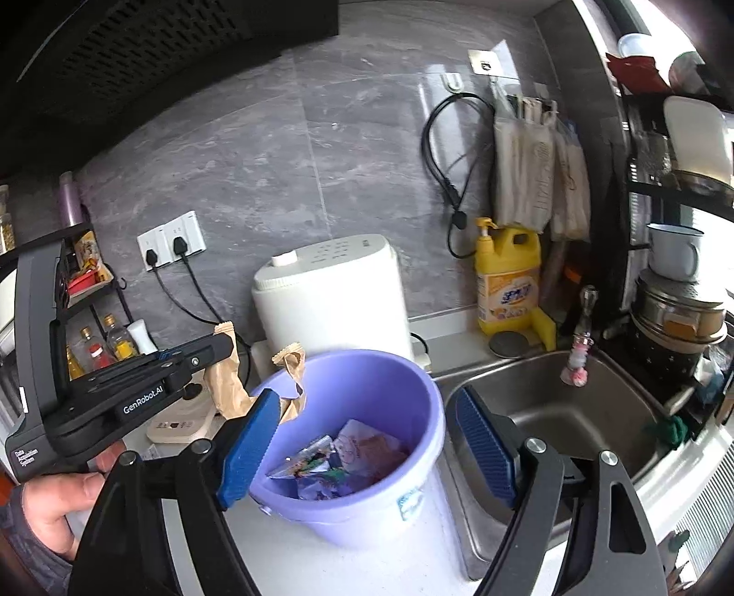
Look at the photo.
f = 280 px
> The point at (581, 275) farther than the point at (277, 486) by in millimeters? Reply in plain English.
The gap is 236 millimeters.
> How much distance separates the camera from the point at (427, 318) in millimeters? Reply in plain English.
The depth is 596 millimeters.
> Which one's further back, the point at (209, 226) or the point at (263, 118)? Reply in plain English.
The point at (209, 226) is deeper.
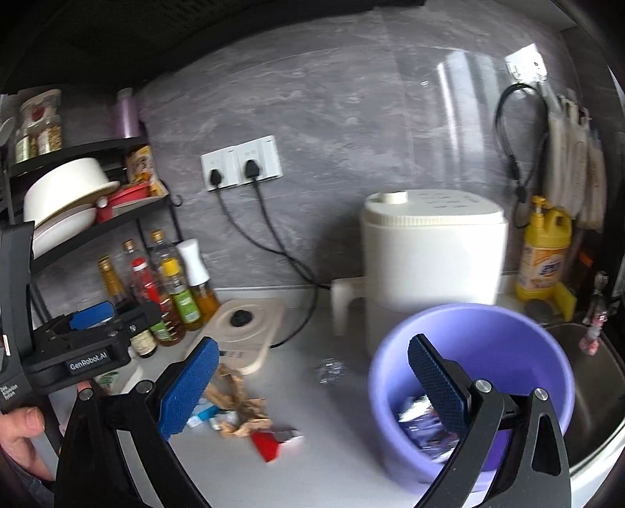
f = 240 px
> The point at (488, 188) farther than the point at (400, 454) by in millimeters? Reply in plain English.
The gap is 274 millimeters.
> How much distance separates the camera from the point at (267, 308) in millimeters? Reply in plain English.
The depth is 535 millimeters.
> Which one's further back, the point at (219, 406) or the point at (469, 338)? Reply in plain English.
The point at (219, 406) is deeper.
